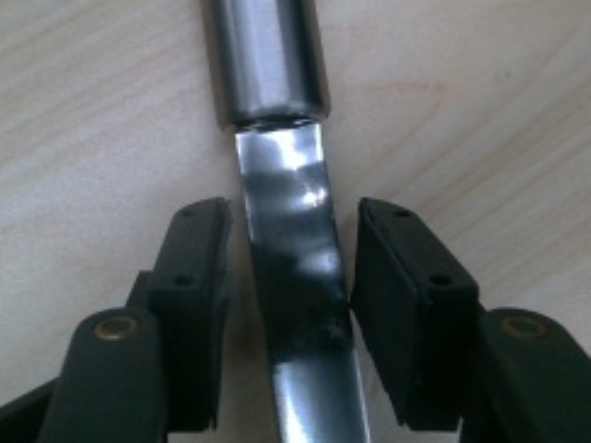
What's farther from the viewpoint: the spot at pixel 404,390 or the spot at pixel 47,215?
the spot at pixel 47,215

What distance separates the ladle at 297,320 from the camera, in metres?
approximately 0.092 meters

Work out how far the spot at pixel 256,47 is from the spot at pixel 312,208. Use metres.
approximately 0.036 meters

Camera-wise, the spot at pixel 144,113 or the spot at pixel 421,278, which is closer?
the spot at pixel 421,278

How far into the scene is the spot at pixel 256,47, counting from the camera, in metres?
approximately 0.103 meters

Which is nearer in depth, the spot at pixel 312,208 or the spot at pixel 419,15?
the spot at pixel 312,208

